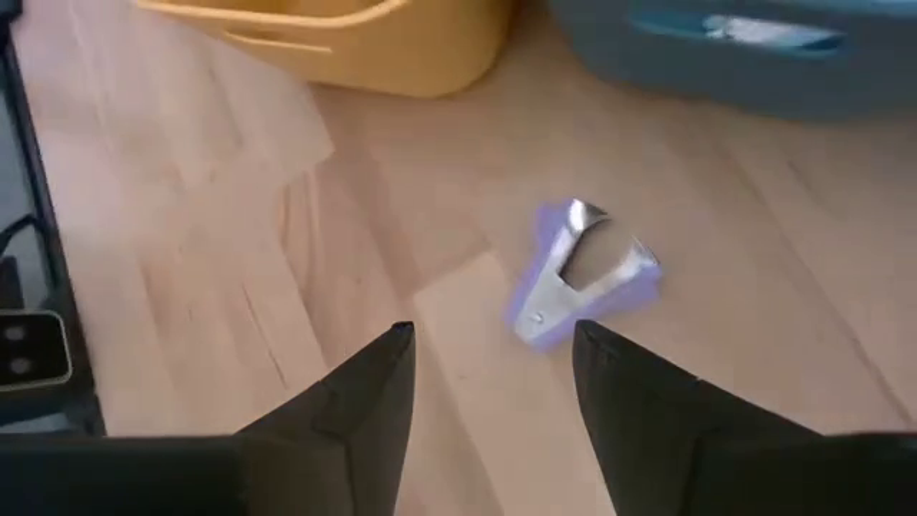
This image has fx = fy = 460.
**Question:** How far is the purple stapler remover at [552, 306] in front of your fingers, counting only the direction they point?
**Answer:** Along the tool axis, the purple stapler remover at [552, 306] sits beyond the tool tip by 0.052 meters.

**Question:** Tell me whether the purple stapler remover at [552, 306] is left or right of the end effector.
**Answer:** With the gripper as reference, the purple stapler remover at [552, 306] sits to the right.

